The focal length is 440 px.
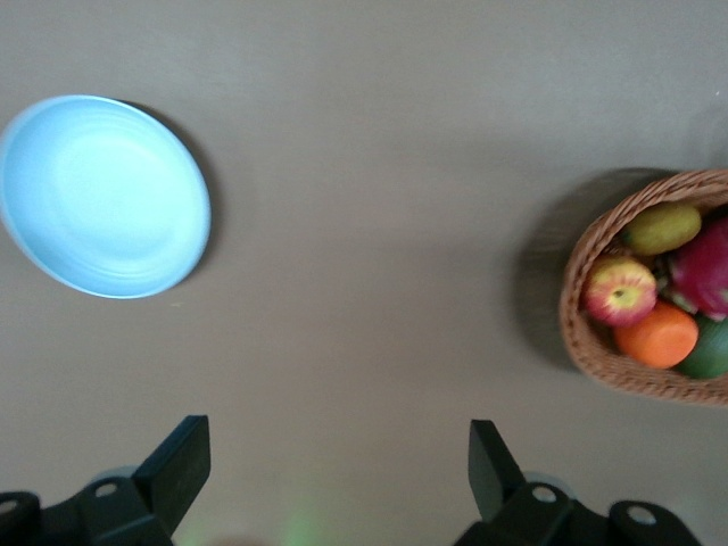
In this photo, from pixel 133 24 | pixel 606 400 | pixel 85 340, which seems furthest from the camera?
pixel 606 400

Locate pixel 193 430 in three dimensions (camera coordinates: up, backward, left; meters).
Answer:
(-0.048, -0.138, 0.055)

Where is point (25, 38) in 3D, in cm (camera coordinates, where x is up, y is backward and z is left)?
(21.6, -39.6, 30.8)

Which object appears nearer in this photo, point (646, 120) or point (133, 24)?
point (133, 24)

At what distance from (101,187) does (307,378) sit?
302 mm

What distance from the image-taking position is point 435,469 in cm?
58.7

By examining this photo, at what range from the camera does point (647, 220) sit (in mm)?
416

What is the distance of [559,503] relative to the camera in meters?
0.10

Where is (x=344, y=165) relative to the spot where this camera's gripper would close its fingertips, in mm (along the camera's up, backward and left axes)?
(175, -280, 13)

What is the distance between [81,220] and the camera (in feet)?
1.47

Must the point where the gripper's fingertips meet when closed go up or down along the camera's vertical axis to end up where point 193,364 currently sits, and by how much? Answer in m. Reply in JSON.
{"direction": "down", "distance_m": 0.040}

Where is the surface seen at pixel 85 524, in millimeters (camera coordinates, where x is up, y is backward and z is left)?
(-53, -94, 61)

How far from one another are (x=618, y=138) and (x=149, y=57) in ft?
1.51

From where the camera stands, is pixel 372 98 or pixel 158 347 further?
pixel 158 347

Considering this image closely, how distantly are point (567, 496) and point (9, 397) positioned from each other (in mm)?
645

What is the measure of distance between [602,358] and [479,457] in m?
0.41

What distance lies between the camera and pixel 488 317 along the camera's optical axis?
0.51 metres

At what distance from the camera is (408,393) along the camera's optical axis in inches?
21.40

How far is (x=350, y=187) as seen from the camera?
1.483 feet

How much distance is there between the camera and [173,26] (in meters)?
0.40

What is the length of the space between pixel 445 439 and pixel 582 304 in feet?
0.82

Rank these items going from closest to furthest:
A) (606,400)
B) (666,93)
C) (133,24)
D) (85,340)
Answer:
1. (133,24)
2. (666,93)
3. (85,340)
4. (606,400)

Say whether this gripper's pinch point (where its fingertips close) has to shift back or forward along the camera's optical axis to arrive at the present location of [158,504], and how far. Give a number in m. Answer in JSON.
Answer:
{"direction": "back", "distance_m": 0.049}

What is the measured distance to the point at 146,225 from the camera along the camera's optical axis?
0.45m

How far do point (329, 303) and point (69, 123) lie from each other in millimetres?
307

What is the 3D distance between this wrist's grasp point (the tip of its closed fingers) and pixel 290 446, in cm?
44.0

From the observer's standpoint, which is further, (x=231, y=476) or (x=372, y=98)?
(x=231, y=476)
